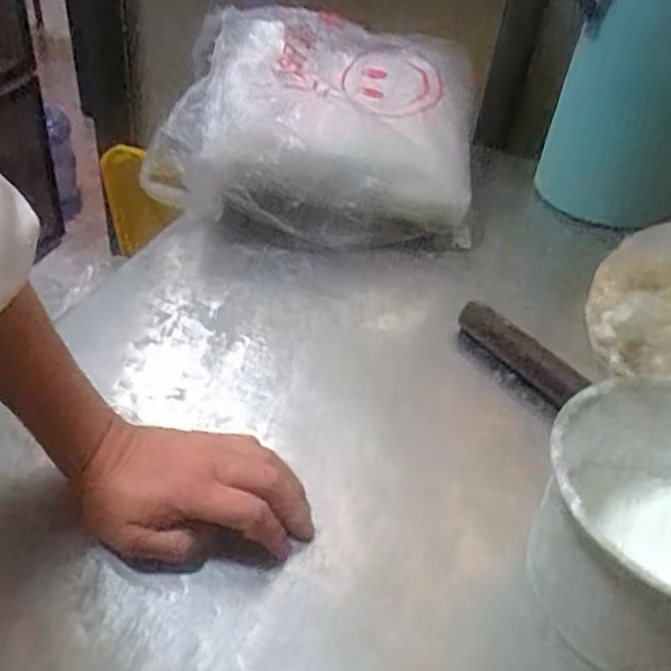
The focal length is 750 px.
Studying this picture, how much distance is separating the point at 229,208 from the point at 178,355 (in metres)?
0.169

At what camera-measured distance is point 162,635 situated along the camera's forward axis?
396 mm

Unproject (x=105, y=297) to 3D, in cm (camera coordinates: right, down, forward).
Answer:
(-19.2, -3.2, 61.4)

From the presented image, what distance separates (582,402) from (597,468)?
0.288 feet

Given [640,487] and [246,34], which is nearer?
[640,487]

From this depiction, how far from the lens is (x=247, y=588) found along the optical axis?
42.7 cm

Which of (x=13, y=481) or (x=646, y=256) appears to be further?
(x=646, y=256)

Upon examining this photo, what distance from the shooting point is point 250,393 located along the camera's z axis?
1.777ft

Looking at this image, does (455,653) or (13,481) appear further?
(13,481)

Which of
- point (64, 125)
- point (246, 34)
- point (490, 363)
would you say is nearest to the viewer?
point (490, 363)

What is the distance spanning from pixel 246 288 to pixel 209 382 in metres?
0.130

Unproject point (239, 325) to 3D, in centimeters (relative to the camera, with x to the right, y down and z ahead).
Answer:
(-7.8, -0.8, 60.6)

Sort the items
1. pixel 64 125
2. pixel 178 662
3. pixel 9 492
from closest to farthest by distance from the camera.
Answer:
pixel 178 662, pixel 9 492, pixel 64 125

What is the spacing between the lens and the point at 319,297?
653 mm

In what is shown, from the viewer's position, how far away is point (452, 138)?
761 mm

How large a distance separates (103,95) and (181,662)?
115.7cm

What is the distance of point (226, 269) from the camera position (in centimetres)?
66.6

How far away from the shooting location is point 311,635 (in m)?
0.412

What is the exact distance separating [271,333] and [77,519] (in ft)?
0.729

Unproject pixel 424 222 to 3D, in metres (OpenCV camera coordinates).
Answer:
(0.080, -0.102, 0.696)

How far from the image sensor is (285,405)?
1.783 feet

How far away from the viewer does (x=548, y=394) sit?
22.27 inches

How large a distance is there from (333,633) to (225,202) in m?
0.400
